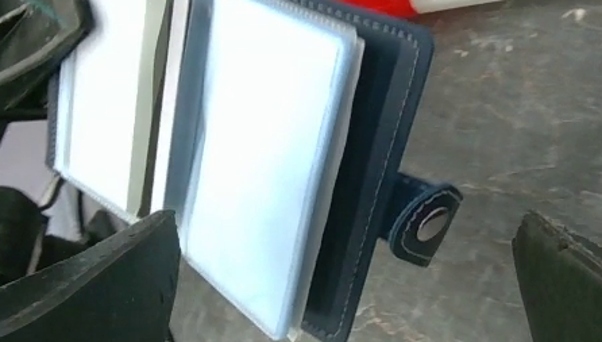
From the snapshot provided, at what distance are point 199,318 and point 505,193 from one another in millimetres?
257

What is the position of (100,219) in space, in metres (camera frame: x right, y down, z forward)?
(-0.206, 0.050, 0.628)

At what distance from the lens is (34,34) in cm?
22.8

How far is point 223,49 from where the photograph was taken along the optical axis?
176 mm

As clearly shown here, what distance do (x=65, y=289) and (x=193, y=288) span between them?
37.9cm

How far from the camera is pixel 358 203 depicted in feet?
0.515

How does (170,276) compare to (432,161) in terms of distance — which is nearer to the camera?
(170,276)

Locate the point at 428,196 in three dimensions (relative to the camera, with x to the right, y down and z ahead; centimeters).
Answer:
(3.4, 0.7, 15.3)

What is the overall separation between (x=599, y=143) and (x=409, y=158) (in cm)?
11.5

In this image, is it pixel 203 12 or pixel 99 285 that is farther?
pixel 203 12

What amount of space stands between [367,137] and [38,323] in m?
0.091

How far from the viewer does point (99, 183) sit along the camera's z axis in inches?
8.86

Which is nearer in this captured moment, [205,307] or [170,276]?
[170,276]

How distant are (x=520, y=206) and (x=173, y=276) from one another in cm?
19.4

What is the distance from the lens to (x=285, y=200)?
164 mm

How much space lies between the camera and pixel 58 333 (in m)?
0.091

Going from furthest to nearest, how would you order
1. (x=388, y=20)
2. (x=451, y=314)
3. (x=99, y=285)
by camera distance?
(x=451, y=314), (x=388, y=20), (x=99, y=285)

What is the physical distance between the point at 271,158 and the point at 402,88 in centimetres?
4.4

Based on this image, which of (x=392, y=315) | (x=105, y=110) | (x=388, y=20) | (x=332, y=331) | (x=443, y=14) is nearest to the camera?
(x=388, y=20)

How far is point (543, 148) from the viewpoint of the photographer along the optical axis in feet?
0.932

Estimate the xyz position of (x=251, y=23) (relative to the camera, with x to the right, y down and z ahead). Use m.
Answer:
(-0.013, -0.042, 0.166)

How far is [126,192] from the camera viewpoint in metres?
0.213

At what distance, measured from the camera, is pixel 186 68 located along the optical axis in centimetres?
18.6
